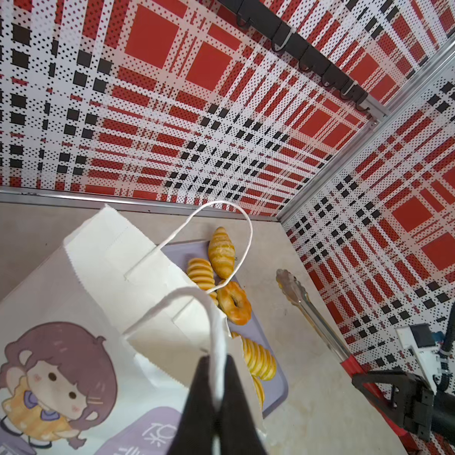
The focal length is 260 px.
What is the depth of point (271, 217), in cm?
99.6
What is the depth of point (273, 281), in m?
0.754
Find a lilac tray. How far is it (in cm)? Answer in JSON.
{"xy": [276, 391], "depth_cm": 54.4}
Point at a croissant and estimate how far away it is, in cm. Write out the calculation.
Pixel: (221, 250)
Edge pixels: (213, 234), (231, 273)
Size in the image = √((231 − 213)² + (273 − 234)²) = 43 px
Real size ≈ 10.4 cm
Depth = focal length × real size ÷ size in the image = 260 × 10.4 ÷ 43 = 62.9 cm
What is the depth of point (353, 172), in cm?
83.4
